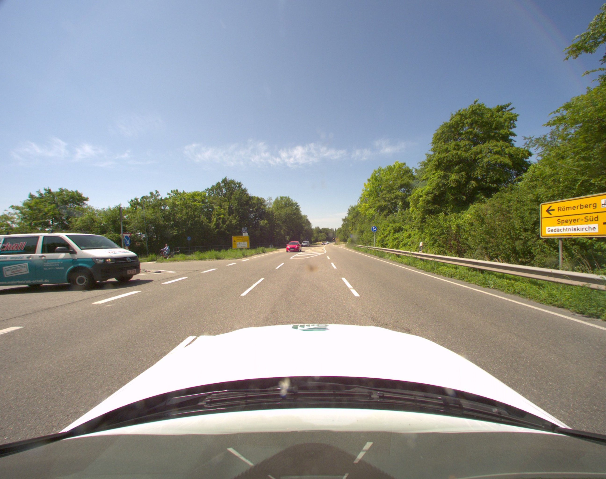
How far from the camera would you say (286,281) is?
824cm

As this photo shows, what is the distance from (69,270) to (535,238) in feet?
53.2

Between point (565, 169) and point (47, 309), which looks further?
point (565, 169)

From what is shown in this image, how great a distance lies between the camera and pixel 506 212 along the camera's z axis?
36.2 ft

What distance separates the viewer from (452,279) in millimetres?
8186

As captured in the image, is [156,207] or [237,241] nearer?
[237,241]

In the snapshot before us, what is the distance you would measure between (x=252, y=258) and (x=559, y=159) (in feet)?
59.9

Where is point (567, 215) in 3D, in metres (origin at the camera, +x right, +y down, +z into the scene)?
(6.91, -0.60, 6.01)

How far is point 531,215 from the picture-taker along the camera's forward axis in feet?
27.8

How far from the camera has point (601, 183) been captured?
279 inches

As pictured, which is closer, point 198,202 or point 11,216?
point 11,216

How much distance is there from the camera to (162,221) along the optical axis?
33341mm

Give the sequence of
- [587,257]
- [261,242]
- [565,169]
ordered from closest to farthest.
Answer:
[587,257] < [565,169] < [261,242]

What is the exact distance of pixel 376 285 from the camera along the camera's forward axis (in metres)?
7.29

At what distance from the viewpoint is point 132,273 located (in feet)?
27.0

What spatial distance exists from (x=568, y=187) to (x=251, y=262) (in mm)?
15575

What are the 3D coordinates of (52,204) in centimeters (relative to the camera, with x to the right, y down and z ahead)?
(-3511, -464, 3132)

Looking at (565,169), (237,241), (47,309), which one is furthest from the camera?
(237,241)

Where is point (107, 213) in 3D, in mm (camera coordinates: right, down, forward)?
(-26621, -3250, 30257)

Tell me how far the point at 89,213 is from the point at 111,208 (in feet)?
10.9

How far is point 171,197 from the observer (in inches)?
1601

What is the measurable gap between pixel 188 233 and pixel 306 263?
31391 mm

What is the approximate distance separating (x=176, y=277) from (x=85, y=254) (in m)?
3.09
